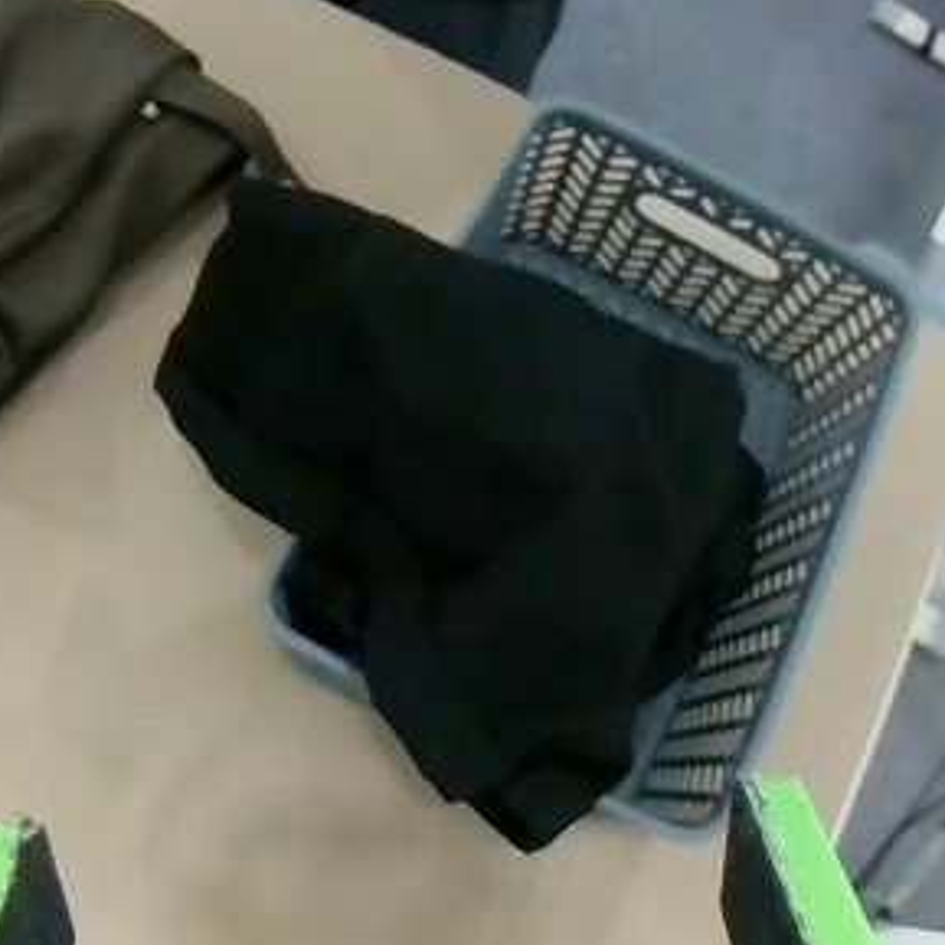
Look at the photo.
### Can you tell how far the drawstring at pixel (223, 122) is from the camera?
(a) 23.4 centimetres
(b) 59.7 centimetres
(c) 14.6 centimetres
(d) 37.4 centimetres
b

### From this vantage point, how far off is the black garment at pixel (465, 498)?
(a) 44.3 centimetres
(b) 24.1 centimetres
a

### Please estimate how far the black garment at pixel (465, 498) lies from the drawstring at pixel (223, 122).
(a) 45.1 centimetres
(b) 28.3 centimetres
b

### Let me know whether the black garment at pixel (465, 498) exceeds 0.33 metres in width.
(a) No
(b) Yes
a

